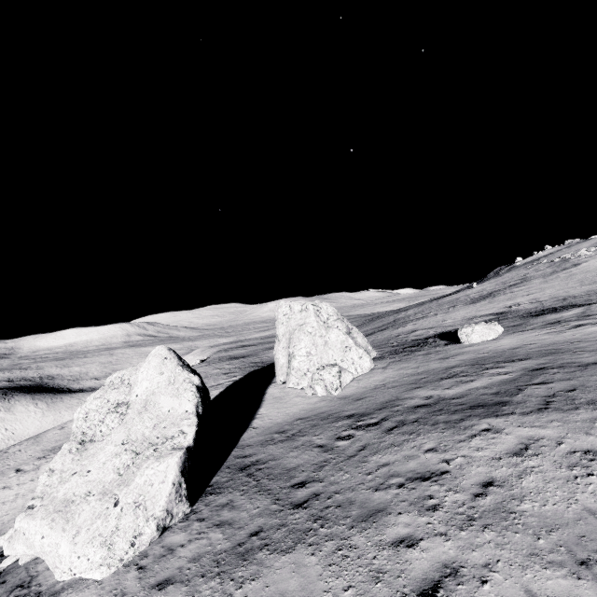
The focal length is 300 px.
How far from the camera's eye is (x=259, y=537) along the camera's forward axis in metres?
7.66

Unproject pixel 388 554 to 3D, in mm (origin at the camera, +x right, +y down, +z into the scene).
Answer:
(1801, 5123, 5973)

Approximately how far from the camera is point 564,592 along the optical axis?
4.38 meters

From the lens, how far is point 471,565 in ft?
17.1

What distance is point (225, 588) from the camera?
647cm

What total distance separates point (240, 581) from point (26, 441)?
40.5 m

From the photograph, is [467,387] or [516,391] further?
[467,387]

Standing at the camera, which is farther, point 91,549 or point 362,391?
point 362,391

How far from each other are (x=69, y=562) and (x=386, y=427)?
10.3 meters

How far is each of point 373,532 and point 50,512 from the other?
9446 mm

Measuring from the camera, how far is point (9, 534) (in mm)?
10609

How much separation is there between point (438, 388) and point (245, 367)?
94.1 ft

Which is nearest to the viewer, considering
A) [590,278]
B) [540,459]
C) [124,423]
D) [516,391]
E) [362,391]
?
[540,459]

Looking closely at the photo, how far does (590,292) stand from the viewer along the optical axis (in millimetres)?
27016

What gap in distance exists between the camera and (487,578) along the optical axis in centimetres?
492

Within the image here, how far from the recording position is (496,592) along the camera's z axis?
469cm

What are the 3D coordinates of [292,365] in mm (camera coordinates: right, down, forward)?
(-373, 4106, 18375)

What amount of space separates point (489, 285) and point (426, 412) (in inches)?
1941

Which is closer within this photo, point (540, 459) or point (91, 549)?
point (540, 459)

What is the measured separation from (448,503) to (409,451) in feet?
7.59

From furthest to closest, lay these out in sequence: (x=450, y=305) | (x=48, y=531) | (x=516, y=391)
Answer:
(x=450, y=305), (x=516, y=391), (x=48, y=531)

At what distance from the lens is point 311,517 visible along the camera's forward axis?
25.5 feet

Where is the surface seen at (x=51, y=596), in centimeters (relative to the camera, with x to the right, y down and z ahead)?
(-682, 824, 825)
